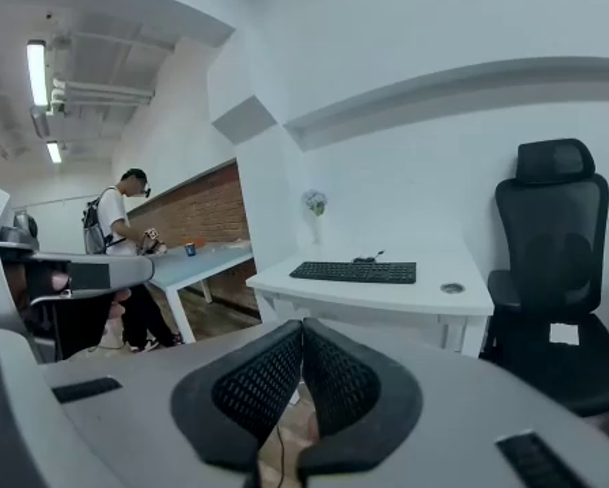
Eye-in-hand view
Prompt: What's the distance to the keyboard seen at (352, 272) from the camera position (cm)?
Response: 69.6 cm.

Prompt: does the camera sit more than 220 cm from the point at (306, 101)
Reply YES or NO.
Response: NO.

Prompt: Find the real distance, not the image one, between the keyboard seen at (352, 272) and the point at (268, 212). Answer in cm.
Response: 68.6 cm.

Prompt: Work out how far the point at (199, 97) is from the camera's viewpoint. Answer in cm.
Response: 139.9 cm.

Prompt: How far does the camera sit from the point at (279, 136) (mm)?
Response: 1005 mm.

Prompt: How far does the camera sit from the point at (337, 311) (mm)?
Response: 626 mm.

